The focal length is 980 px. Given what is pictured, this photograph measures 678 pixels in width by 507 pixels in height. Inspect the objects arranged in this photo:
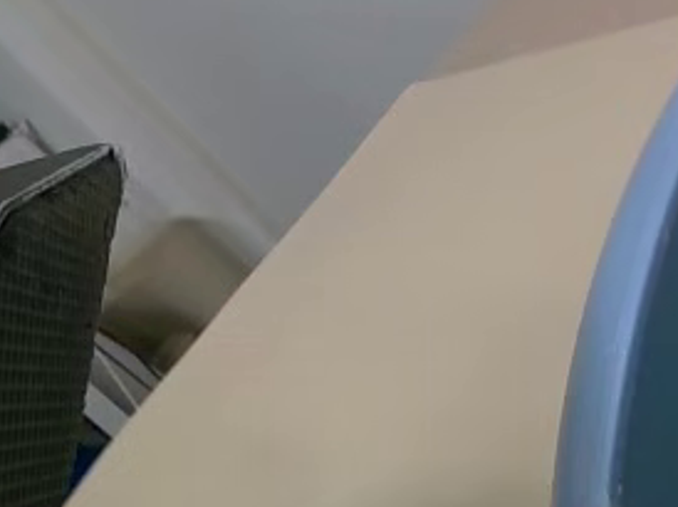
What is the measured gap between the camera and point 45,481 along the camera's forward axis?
0.08m

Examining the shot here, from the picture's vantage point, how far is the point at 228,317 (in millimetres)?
755

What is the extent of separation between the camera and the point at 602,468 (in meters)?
0.09

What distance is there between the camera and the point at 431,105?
773 mm

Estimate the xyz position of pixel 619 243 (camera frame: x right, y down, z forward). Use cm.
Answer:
(2.7, -0.1, 9.5)

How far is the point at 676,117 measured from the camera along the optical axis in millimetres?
96

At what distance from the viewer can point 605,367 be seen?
91 millimetres

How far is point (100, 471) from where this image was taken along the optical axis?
72.6 cm

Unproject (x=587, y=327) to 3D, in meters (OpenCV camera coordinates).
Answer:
(0.024, 0.007, 0.094)

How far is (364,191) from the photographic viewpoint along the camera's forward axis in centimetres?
74.3

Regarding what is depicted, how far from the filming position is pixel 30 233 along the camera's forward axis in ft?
0.25

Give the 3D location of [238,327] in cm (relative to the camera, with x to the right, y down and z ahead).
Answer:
(-7.3, 5.3, 73.2)
